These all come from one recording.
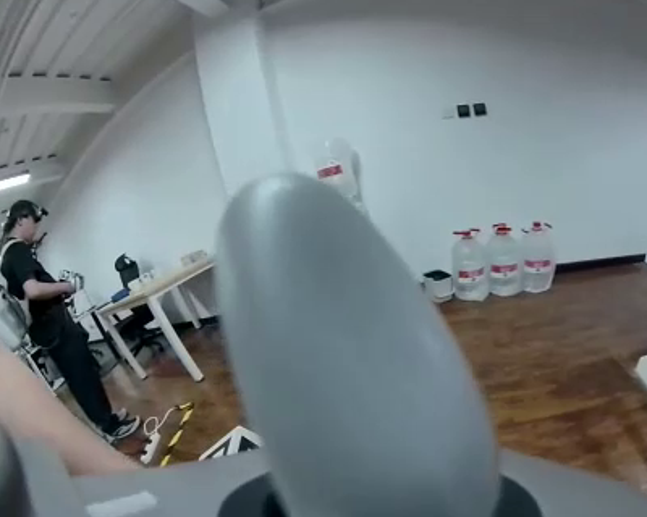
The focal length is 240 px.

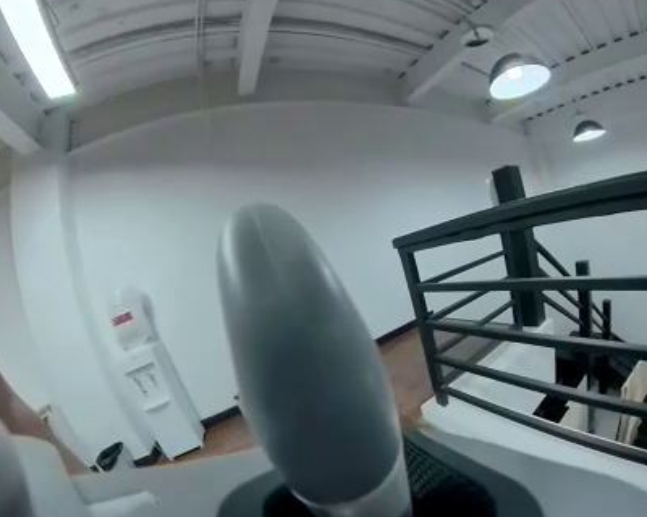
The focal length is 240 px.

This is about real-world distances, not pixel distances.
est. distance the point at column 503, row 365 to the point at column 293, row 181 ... 2.28m.
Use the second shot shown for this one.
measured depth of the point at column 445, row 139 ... 3.03m.
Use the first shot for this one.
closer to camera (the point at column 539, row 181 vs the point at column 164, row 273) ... The point at column 539, row 181.
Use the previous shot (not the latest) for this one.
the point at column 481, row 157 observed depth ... 1.55m.
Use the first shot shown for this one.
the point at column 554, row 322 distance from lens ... 1.03m.
